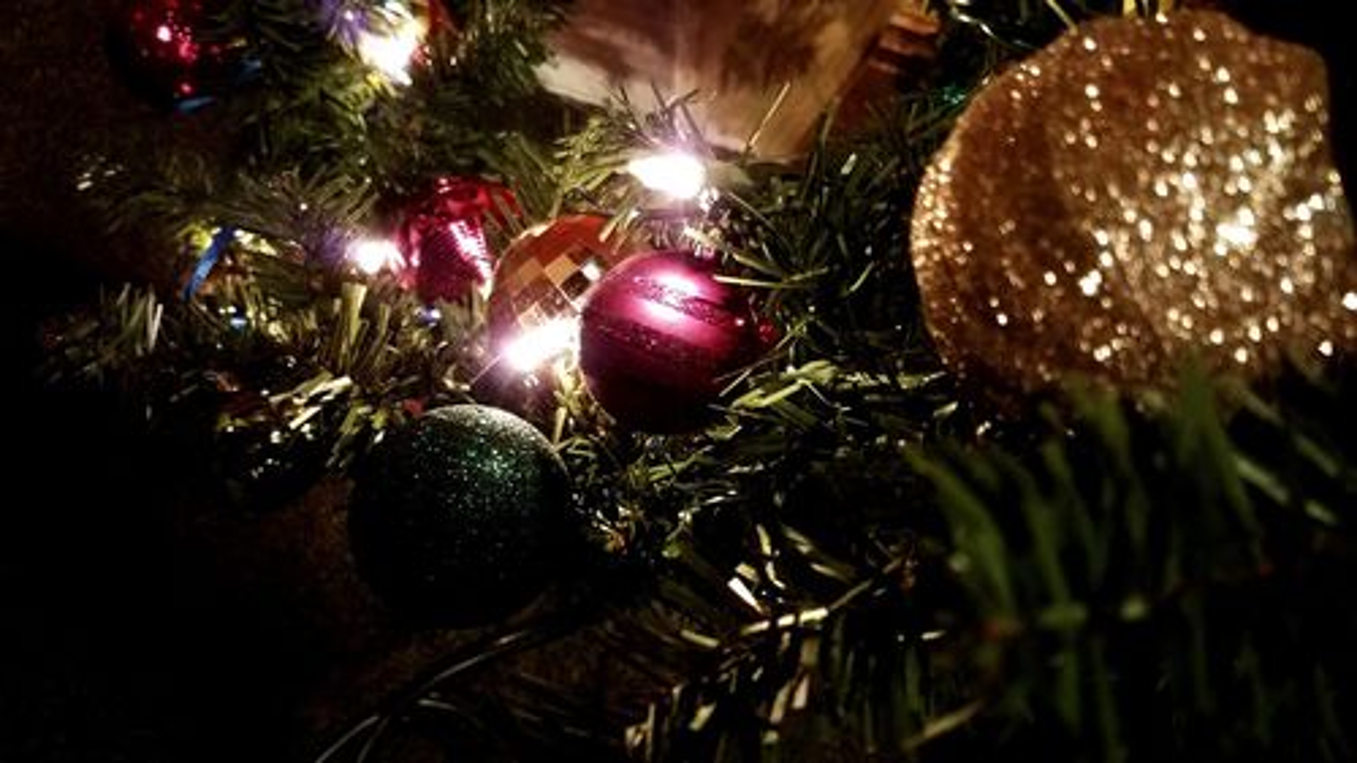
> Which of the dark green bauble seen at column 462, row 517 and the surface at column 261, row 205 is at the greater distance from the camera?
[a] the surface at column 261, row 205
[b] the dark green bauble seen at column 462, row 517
a
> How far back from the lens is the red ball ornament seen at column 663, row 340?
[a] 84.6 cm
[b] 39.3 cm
b
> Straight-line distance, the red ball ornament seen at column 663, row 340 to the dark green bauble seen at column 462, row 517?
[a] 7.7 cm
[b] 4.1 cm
a
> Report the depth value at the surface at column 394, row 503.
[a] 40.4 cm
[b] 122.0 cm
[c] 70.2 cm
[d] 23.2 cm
a
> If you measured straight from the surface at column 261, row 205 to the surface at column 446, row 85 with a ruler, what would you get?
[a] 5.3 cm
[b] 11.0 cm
b
